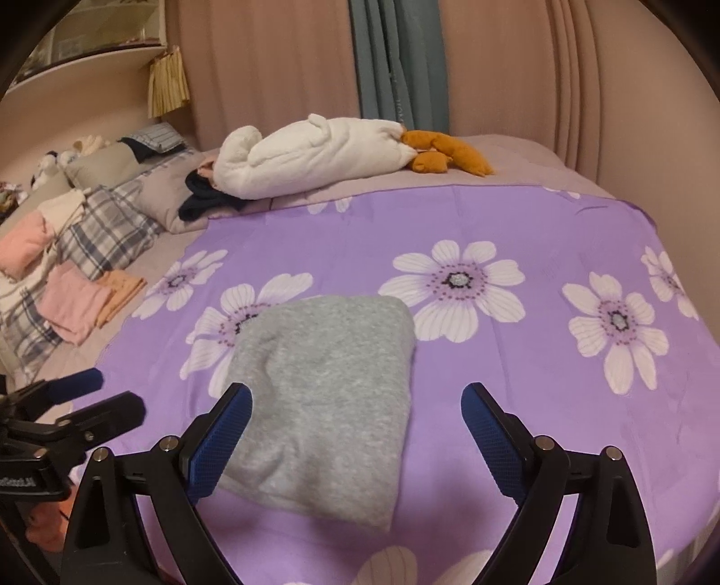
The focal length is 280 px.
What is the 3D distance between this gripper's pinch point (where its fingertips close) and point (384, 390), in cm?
10.7

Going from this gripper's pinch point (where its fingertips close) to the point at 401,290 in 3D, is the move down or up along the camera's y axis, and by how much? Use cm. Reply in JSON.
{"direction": "up", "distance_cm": 6.5}

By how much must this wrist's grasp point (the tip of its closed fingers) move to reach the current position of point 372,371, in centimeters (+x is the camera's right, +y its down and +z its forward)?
(1.0, 1.9, 11.5)

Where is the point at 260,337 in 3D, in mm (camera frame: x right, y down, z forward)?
(-103, 29, 275)

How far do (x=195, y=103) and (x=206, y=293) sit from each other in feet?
4.873

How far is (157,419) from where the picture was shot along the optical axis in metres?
0.279

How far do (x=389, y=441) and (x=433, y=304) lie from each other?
23.4 cm

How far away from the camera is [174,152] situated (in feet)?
3.431

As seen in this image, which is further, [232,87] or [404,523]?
[232,87]

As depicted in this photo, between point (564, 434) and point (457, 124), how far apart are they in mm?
1349

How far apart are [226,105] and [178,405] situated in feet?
5.273

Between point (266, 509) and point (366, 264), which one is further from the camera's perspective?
point (366, 264)

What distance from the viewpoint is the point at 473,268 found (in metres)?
0.440

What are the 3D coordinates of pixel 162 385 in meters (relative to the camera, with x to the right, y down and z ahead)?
(-0.290, 0.112, 0.322)

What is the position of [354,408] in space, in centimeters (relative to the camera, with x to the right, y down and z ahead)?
(-0.4, 8.1, 21.9)

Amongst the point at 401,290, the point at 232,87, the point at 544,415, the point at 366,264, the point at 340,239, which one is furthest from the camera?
the point at 232,87

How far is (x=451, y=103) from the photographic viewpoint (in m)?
1.008

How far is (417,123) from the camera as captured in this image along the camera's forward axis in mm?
1085

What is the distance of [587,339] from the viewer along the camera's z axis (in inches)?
11.43

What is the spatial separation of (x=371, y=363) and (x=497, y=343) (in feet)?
0.576

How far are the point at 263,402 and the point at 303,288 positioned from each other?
0.847ft

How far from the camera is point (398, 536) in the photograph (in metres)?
0.174

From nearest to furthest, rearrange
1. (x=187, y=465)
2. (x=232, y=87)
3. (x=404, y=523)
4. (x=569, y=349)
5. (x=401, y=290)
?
(x=187, y=465), (x=404, y=523), (x=569, y=349), (x=401, y=290), (x=232, y=87)

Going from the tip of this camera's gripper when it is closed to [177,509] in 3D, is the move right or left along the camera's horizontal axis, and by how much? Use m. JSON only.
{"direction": "left", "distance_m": 0.044}

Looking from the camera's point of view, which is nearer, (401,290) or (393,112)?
(401,290)

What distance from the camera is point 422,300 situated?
15.67 inches

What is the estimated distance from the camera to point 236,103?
3.671 feet
